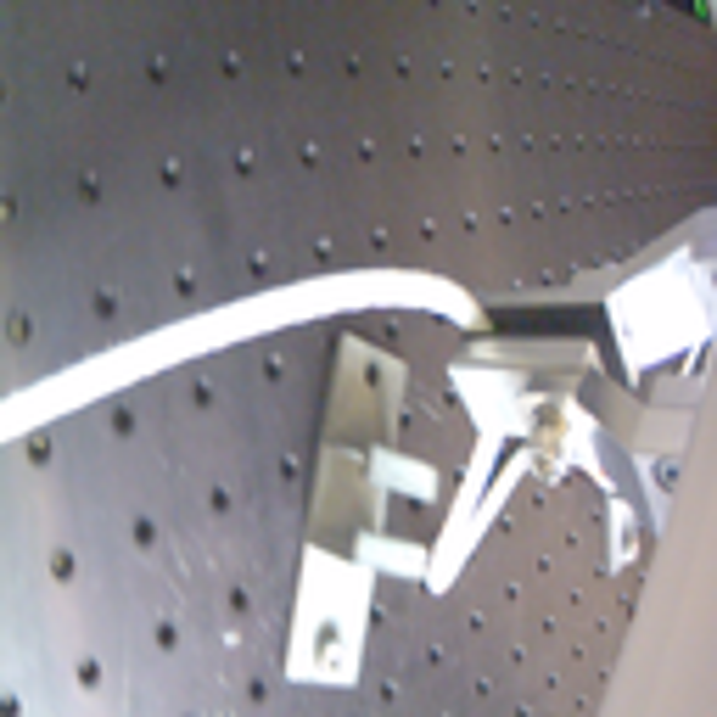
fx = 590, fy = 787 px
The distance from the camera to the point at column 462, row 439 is 225 millimetres.
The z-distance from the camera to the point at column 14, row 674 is 128 millimetres.
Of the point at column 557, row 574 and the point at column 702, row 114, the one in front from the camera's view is the point at column 557, row 574.
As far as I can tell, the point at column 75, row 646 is 138 millimetres from the camera.
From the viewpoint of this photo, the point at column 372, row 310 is 201 millimetres away.
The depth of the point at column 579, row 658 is 275 millimetres.
